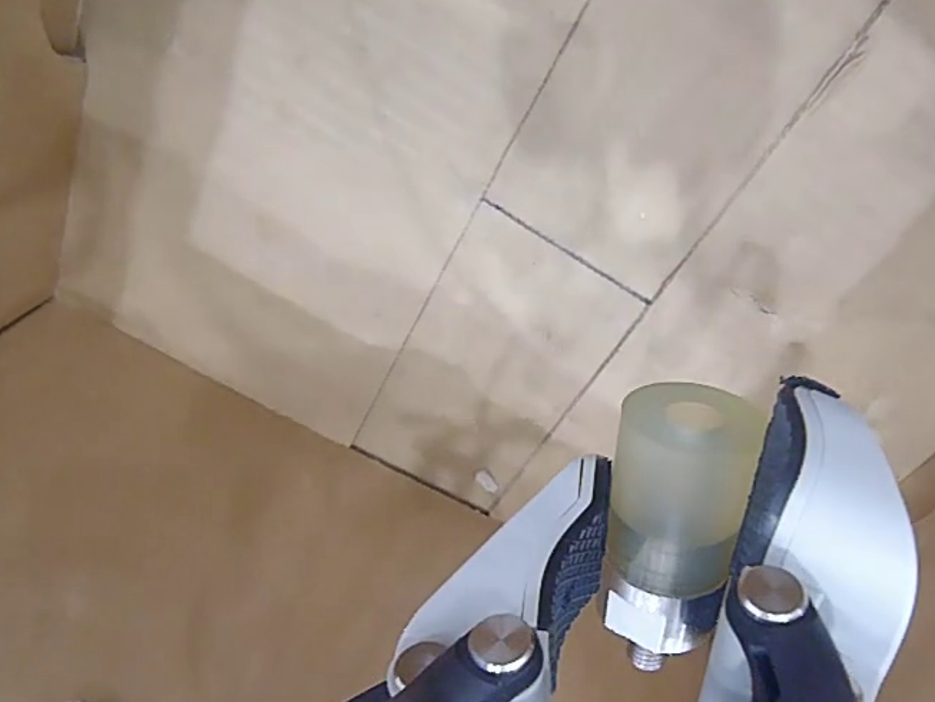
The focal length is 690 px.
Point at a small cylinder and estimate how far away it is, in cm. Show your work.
Location: (670, 467)
Endpoints: (654, 660), (699, 384)
Span in the image = sqrt((699 - 654)^2 + (660 - 384)^2) = 280 px
Actual span: about 4.6 cm
Depth = focal length * actual span / span in the image = 690 * 4.6 / 280 = 11.3 cm
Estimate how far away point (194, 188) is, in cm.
20.5
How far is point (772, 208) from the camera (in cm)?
20.1
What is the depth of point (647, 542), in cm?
10.9
